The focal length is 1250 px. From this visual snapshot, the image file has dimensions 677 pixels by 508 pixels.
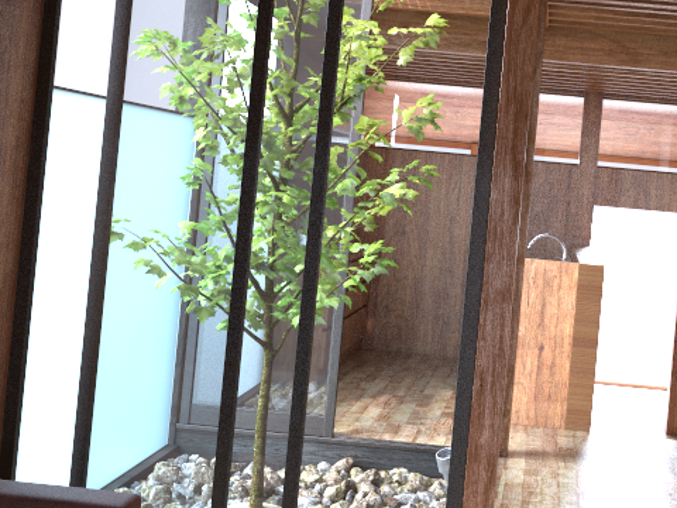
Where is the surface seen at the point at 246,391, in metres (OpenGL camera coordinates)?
(-0.30, -0.46, -4.34)

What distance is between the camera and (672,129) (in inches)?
365

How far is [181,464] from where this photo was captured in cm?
434

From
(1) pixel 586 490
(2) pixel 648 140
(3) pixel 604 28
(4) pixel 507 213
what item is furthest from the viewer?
(2) pixel 648 140

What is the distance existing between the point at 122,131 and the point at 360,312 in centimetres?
509

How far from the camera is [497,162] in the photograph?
13.4ft

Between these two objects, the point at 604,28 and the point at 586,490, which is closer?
the point at 586,490

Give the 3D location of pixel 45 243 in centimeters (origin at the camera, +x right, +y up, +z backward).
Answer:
(-97, 4, -438)

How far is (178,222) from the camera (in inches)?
169

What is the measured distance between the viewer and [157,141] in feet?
14.1

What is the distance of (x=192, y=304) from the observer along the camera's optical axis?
4.30 metres

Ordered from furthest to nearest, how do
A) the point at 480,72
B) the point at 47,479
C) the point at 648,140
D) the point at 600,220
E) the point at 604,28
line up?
the point at 600,220, the point at 648,140, the point at 480,72, the point at 604,28, the point at 47,479

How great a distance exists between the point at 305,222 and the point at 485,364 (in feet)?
2.54

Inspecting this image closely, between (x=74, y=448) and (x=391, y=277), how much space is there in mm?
5409

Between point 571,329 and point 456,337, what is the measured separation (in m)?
2.65

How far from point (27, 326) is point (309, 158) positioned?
1.10 meters

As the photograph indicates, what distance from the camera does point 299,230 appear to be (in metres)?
4.28

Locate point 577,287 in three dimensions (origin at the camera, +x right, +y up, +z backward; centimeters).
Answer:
(134, -19, -695)

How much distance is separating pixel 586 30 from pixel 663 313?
485cm

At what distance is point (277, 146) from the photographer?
4.28 m

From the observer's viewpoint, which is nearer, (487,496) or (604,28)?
(487,496)

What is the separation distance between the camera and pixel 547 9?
257 inches

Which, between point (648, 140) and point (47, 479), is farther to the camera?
point (648, 140)
